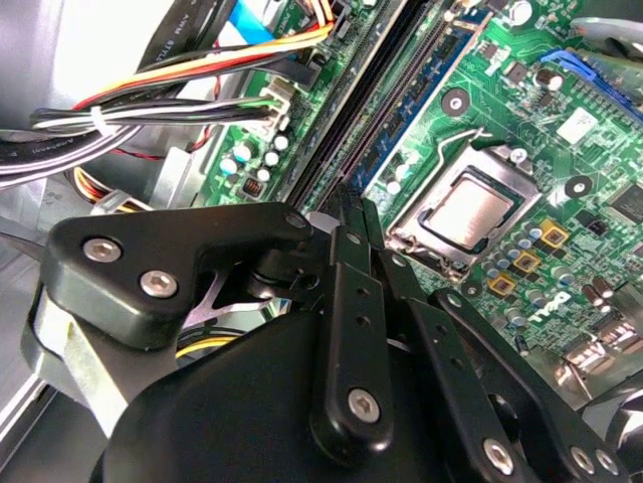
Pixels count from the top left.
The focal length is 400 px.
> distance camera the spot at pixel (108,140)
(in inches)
5.4 in
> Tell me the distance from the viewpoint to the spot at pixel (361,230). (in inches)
5.6 in
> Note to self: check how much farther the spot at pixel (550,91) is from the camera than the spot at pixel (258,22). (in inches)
1.6 in
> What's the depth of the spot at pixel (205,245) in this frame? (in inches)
3.6 in
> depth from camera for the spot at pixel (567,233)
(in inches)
7.7 in
